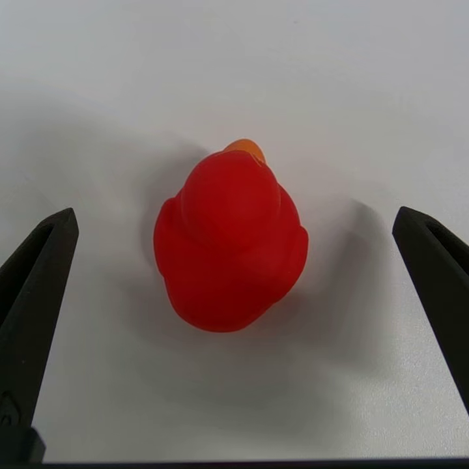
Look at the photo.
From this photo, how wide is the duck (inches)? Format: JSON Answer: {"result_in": 1.7}
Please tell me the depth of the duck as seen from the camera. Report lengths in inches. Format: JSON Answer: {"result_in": 4.4}
